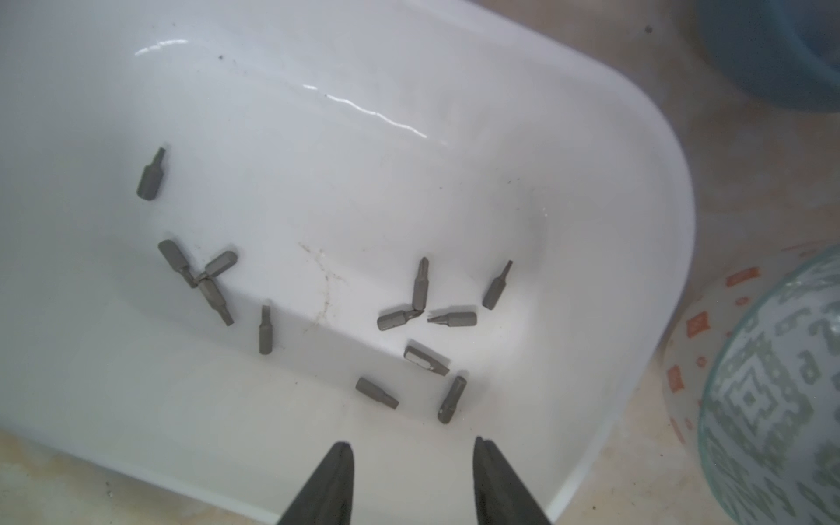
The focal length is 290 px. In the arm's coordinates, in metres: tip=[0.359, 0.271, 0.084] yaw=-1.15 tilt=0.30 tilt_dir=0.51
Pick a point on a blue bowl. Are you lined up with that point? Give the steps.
Blue bowl: pixel (759, 46)
Where the gripper would land: (428, 356)
Error right in the image: about 0.110 m
Error up in the image: about 0.121 m
Image right, in the arm's axes = (cos(yaw), sin(yaw)) = (cos(-1.15), sin(-1.15)) = (0.408, -0.913)
Image up, in the arm's axes = (-sin(yaw), cos(yaw)) = (0.913, 0.408)
Move = error right * image right + error up * image up = 0.110 * (0.408, -0.913) + 0.121 * (0.913, 0.408) = (0.155, -0.051) m
Target = tip + move = (0.359, 0.271) + (0.155, -0.051) = (0.514, 0.220) m
Length of the move = sqrt(0.155^2 + (-0.051)^2) = 0.163 m
Lined up (within 0.02 m)? 0.163 >= 0.02, so no
